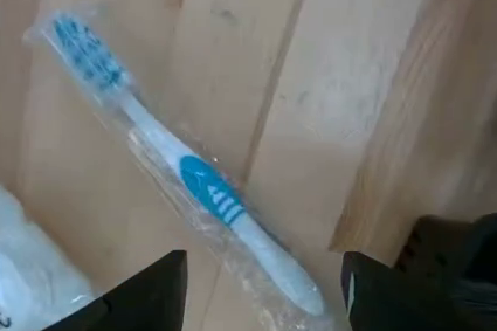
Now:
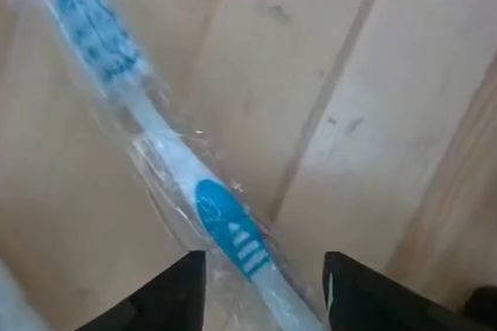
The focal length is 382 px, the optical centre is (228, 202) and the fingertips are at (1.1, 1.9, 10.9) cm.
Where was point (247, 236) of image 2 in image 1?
[224, 195]
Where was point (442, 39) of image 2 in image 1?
[366, 17]
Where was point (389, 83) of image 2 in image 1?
[327, 60]
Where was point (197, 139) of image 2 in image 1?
[177, 126]
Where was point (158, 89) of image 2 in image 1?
[140, 92]
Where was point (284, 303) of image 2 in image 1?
[259, 243]
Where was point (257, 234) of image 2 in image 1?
[232, 193]
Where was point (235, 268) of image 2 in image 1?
[218, 220]
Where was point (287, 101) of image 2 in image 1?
[244, 85]
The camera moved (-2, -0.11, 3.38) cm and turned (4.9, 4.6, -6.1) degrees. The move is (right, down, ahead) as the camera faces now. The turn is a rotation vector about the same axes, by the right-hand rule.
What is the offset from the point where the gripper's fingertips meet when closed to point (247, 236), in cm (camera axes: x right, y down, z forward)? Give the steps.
Same point in image 1: (224, 195)
Lens distortion: small
Without the rotation = (224, 195) rotated by (-4.9, -4.6, 6.1) degrees = (192, 226)
Parallax in x = 192 - 247 = -55 px
Pixels from centre = 192 - 228 = -36 px
Depth = (focal length * move right - pixels from centre * move ahead) / parallax = (382 * (-2) - (-36) * 3.38) / (-55) = (-764 - (-121.68)) / (-55) = -642.32 / (-55) = 11.7 cm
Right of the camera = (x - centre x) * depth / focal length = (247 - 228) * 11.7 / 382 = 0.6 cm
Down from the camera = (y - centre y) * depth / focal length = (236 - 202) * 11.7 / 382 = 1.0 cm
Offset = (right, down, depth) - fingertips = (0.6, 1.0, 11.7) - (1.1, 1.9, 10.9) = (-0.5, -0.9, 0.8) cm
Is that point where the fingertips would close? maybe
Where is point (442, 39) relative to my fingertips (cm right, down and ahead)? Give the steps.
Same point in image 1: (366, 17)
Lens distortion: small
Without the rotation = (366, 17) rotated by (-4.9, -4.6, 6.1) degrees = (344, 73)
Parallax in x = 344 - 442 = -98 px
Pixels from centre = 344 - 228 = 116 px
Depth = (focal length * move right - pixels from centre * move ahead) / parallax = (382 * (-2) - 116 * 3.38) / (-98) = (-764 - 392.08) / (-98) = -1156.08 / (-98) = 11.8 cm
Right of the camera = (x - centre x) * depth / focal length = (442 - 228) * 11.8 / 382 = 6.6 cm
Down from the camera = (y - centre y) * depth / focal length = (39 - 202) * 11.8 / 382 = -5.0 cm
Offset = (right, down, depth) - fingertips = (6.6, -5.0, 11.8) - (1.1, 1.9, 10.9) = (5.5, -6.9, 0.9) cm
Is that point where the fingertips would close? no
